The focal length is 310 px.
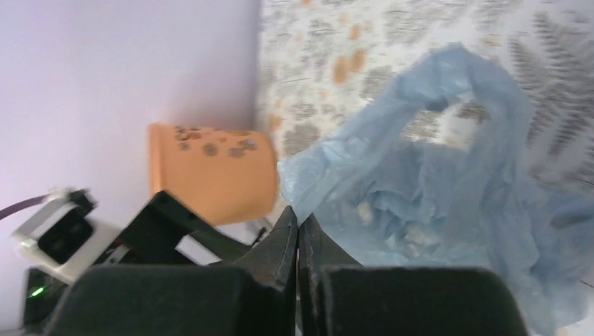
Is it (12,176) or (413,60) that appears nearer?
(413,60)

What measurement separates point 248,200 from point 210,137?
5.86 inches

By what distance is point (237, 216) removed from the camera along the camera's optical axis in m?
0.653

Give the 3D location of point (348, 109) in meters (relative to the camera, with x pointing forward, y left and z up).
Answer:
(0.417, -0.069, 0.079)

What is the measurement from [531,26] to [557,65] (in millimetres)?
35

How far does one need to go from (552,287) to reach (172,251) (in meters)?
0.310

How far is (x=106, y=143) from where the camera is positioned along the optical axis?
27.67 inches

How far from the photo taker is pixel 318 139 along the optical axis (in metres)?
0.494

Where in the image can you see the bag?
[438,190]

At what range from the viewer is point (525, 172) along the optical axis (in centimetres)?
21.1

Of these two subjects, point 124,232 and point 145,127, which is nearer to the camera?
point 124,232

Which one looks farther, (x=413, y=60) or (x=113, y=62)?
(x=113, y=62)

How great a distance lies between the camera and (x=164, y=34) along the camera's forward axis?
69.3cm

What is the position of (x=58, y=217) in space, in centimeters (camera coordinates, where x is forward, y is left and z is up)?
(25.2, 19.5, -4.0)

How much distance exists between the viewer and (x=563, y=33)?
196 mm

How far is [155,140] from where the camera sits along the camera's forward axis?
0.569 metres

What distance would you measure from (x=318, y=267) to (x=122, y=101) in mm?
757

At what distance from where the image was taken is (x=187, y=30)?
71.0cm
